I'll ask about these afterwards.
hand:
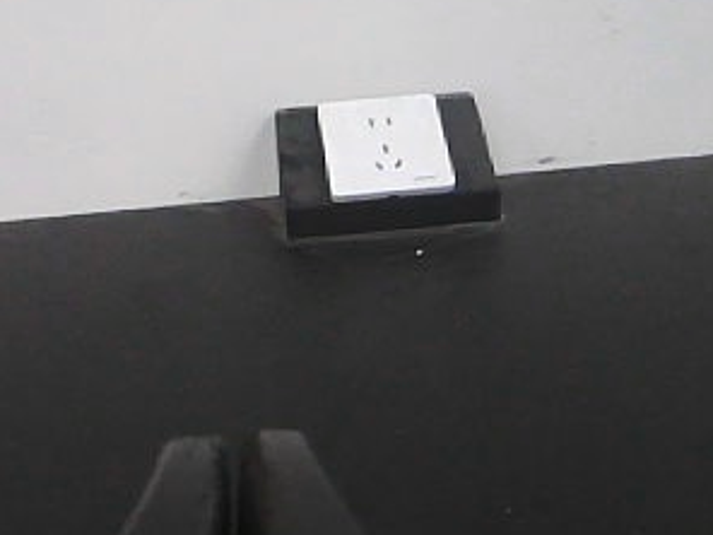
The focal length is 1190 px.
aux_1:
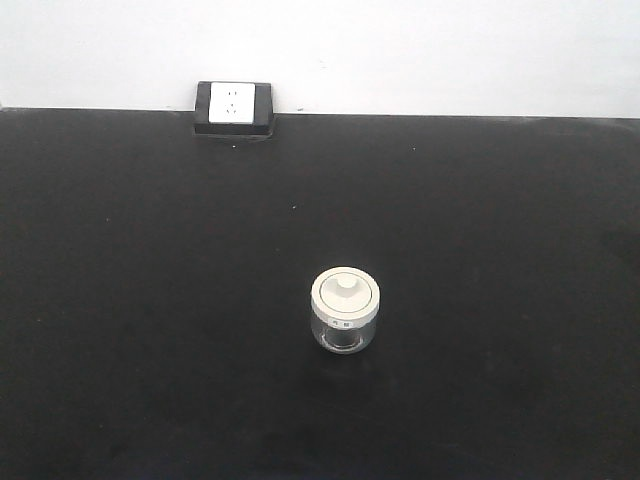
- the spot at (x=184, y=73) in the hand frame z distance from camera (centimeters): 84
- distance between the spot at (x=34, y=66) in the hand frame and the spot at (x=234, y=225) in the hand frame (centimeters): 18
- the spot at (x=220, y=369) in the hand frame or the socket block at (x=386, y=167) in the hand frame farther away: socket block at (x=386, y=167) in the hand frame
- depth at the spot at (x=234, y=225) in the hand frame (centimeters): 84
